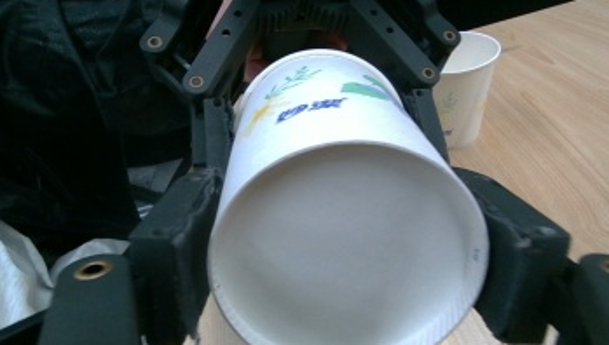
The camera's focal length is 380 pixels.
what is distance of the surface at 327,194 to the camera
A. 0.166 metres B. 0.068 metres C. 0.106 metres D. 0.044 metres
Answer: B. 0.068 metres
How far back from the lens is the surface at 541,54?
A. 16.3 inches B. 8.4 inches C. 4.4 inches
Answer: A. 16.3 inches
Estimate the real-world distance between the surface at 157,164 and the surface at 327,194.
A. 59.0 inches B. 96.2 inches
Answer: A. 59.0 inches
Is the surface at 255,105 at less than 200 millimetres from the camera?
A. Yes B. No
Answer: A. Yes
